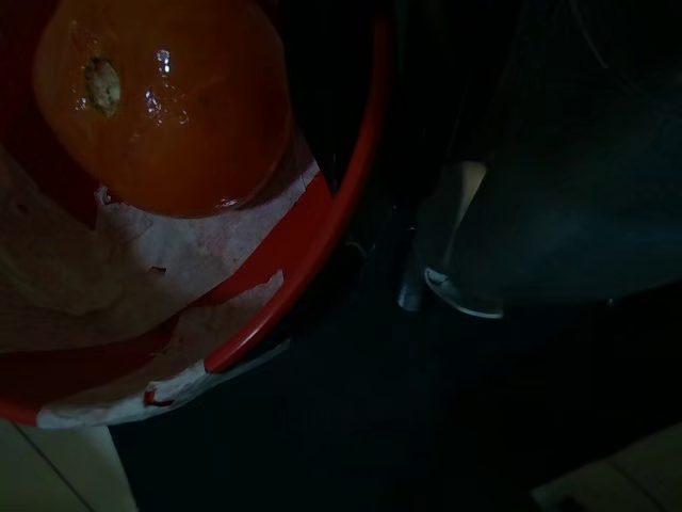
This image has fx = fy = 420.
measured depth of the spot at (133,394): 79 millimeters
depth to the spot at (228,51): 95 millimeters
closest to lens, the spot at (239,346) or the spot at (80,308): the spot at (239,346)
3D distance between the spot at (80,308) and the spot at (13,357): 27 millimeters
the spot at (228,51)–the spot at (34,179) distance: 91 millimeters
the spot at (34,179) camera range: 139 millimeters
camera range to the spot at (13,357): 108 millimeters
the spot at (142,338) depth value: 127 millimeters
